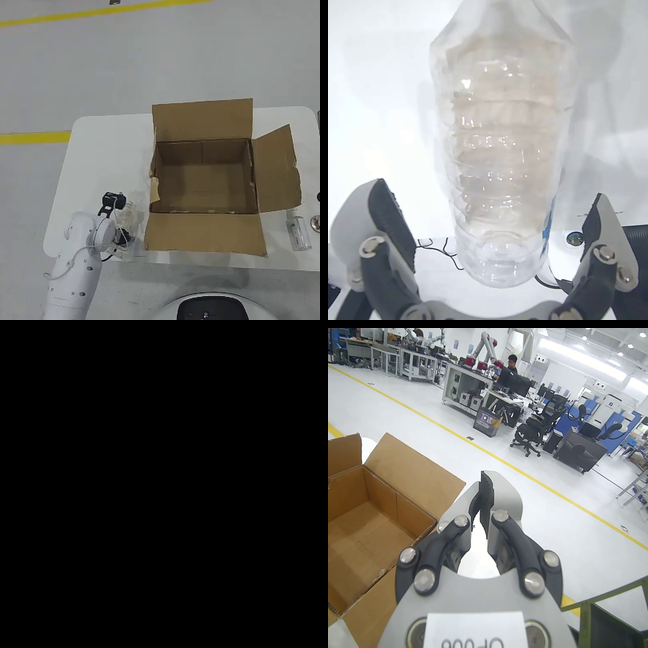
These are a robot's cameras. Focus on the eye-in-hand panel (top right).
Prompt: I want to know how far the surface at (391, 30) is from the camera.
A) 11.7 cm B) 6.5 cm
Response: A

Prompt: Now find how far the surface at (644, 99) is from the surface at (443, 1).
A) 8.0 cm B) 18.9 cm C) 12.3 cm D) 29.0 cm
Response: C

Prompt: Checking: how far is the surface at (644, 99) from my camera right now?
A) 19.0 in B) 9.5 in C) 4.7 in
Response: C

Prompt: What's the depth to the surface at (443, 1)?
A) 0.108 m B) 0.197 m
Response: A

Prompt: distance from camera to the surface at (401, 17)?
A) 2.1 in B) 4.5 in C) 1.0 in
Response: B

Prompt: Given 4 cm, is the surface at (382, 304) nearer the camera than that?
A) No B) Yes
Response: A

